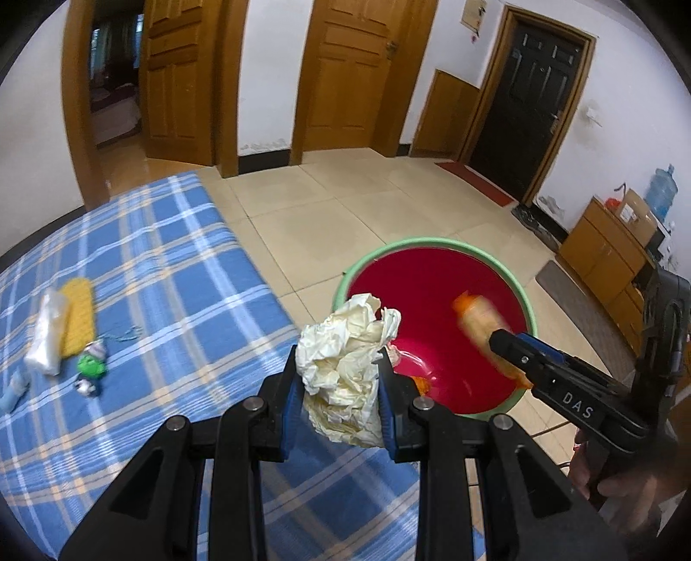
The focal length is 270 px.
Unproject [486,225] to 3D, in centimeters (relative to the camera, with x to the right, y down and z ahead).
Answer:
(99.1, -41.6, 159.9)

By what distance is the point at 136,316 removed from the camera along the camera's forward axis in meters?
0.177

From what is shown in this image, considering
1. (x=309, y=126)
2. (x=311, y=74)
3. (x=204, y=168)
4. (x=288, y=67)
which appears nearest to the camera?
(x=288, y=67)

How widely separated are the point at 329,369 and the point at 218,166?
1.712 meters

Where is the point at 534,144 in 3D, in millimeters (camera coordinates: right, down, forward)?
(1816, -1334, 1747)

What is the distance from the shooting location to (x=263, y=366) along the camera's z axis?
178 mm

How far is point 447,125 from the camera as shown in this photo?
2068 mm

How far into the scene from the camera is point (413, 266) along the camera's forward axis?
36.1 centimetres

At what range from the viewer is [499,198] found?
6.602 feet

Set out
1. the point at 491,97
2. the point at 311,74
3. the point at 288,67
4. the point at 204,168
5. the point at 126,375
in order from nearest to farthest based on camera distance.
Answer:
the point at 126,375
the point at 288,67
the point at 311,74
the point at 204,168
the point at 491,97

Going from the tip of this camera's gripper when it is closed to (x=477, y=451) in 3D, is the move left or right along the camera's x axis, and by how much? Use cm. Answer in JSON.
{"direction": "right", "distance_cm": 4.1}

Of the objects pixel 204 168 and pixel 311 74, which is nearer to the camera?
pixel 311 74

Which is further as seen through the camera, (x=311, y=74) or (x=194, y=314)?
(x=311, y=74)

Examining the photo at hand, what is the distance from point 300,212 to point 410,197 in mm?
748

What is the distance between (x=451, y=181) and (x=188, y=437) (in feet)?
7.753

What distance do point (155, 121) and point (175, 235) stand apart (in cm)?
197.1

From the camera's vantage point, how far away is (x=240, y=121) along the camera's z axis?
3.915ft

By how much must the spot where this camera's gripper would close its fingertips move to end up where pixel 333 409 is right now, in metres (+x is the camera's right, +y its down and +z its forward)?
(-0.003, 0.012, -0.037)

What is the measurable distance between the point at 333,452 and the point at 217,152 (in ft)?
5.654

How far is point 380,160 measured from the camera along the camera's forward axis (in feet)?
6.429

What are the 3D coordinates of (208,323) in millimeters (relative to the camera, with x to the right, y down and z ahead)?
(-106, 30, 191)

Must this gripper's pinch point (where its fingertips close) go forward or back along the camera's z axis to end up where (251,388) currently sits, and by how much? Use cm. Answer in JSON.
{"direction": "forward", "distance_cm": 3.5}

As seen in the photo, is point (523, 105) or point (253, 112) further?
point (523, 105)

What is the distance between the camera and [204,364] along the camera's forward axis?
0.553ft

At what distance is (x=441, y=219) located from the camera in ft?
4.917

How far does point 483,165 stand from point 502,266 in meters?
2.711

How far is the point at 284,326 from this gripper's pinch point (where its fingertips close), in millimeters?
85
